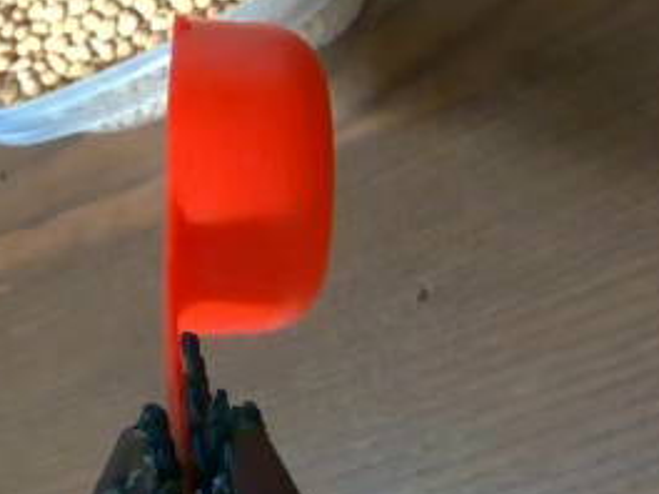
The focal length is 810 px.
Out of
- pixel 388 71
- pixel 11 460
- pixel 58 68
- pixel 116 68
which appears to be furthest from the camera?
pixel 11 460

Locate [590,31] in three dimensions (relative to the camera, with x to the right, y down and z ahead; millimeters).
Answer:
(80, -68, 269)

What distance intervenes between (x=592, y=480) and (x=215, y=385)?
4.72 inches

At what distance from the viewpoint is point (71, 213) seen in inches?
12.35

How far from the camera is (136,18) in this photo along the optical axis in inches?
10.03

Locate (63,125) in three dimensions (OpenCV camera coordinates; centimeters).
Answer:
(-8.3, -3.8, 24.1)

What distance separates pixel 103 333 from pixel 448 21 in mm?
168

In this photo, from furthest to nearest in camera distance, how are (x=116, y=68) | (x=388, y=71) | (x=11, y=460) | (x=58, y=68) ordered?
(x=11, y=460) → (x=388, y=71) → (x=58, y=68) → (x=116, y=68)

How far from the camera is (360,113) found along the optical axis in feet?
0.938

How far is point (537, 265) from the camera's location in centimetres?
26.4

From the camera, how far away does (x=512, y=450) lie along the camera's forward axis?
26.0 cm

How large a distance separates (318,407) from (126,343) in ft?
0.253

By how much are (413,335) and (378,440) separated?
35 millimetres

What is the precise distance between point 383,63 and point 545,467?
0.138 m

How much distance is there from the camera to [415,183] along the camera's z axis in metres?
0.278

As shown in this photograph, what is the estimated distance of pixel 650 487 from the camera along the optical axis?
0.250 m

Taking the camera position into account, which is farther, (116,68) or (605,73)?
(605,73)

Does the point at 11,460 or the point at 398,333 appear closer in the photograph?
the point at 398,333

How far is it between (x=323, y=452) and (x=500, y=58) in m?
0.141

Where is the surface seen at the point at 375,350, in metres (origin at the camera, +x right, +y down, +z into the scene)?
(0.014, 0.033, 0.275)

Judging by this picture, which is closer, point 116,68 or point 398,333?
point 116,68

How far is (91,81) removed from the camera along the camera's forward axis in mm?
231

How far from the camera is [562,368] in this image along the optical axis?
0.851ft
